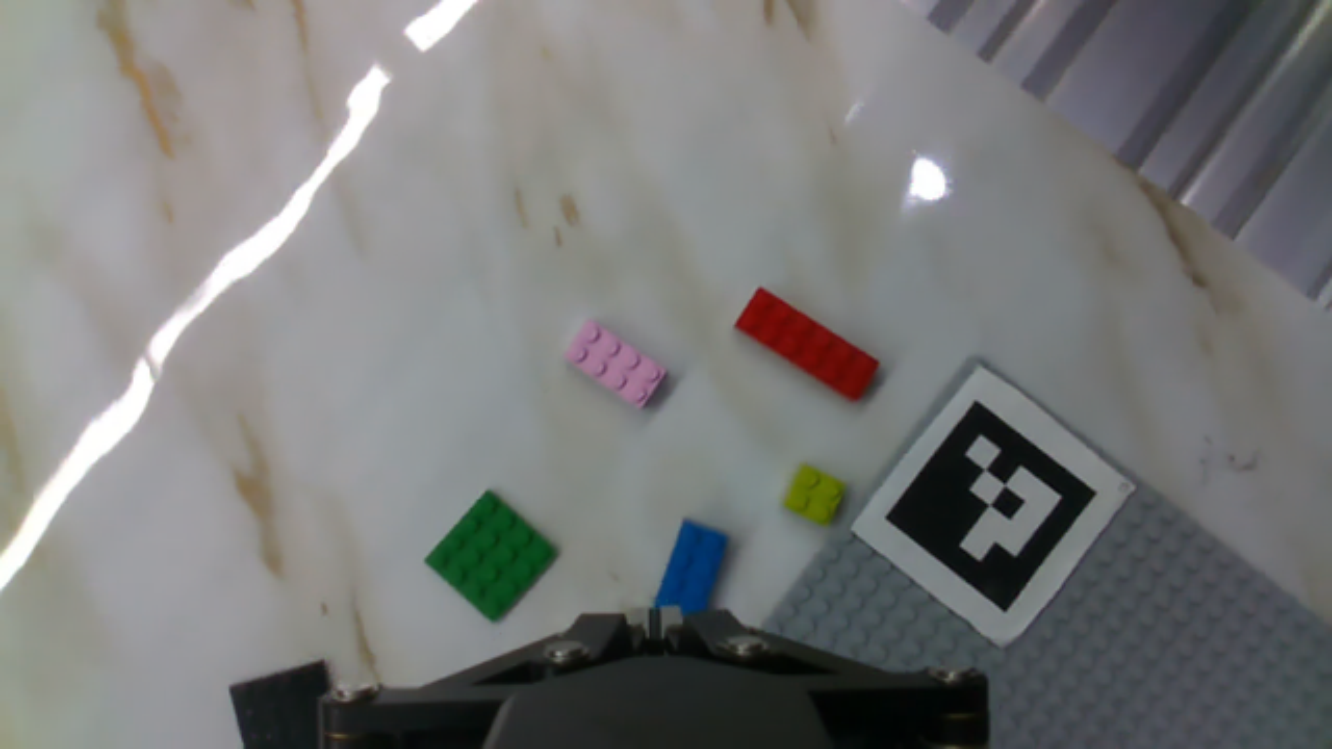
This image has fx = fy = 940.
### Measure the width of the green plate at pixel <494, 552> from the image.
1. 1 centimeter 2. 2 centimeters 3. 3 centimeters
3. 3 centimeters

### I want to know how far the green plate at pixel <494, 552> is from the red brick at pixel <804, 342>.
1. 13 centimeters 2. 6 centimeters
1. 13 centimeters

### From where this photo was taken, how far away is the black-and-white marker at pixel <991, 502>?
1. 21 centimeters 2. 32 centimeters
2. 32 centimeters

